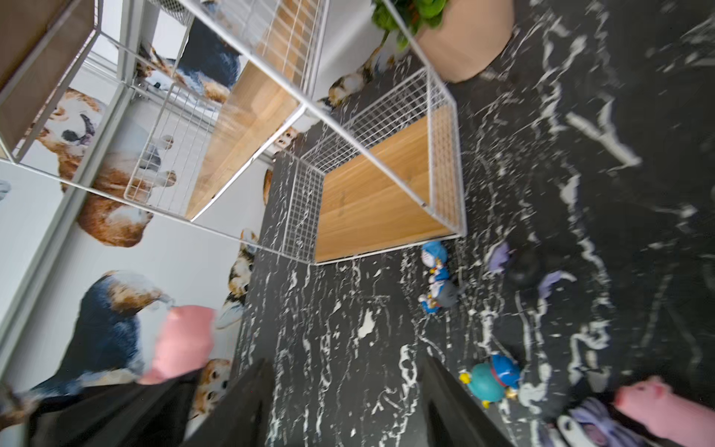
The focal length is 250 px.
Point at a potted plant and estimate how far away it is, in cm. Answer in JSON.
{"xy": [460, 30], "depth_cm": 29.3}
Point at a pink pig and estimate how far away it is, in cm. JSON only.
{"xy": [184, 343], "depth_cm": 13.9}
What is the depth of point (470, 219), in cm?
31.1
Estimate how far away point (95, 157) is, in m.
0.584
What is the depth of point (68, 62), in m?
0.288
